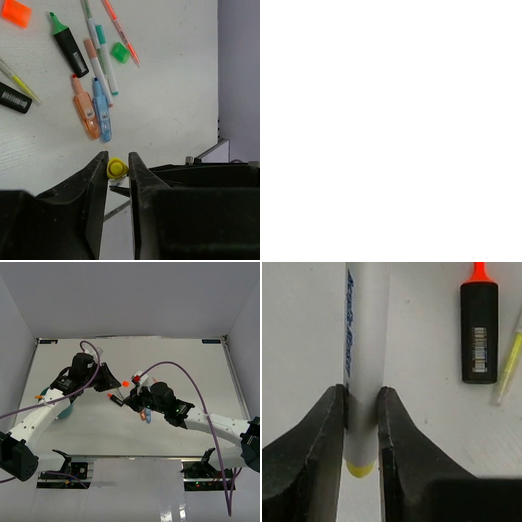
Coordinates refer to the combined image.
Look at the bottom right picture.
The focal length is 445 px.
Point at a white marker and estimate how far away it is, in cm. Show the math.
Pixel: (360, 322)
Endpoints: (345, 338), (385, 339)
Size in pixels = √((385 − 345)² + (339 − 338)²) = 40 px
Real size ≈ 1.3 cm
Depth = focal length × real size / size in pixels = 445 × 1.3 / 40 = 14.5 cm
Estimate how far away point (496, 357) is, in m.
0.309
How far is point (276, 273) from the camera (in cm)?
37.8
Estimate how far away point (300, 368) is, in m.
0.343
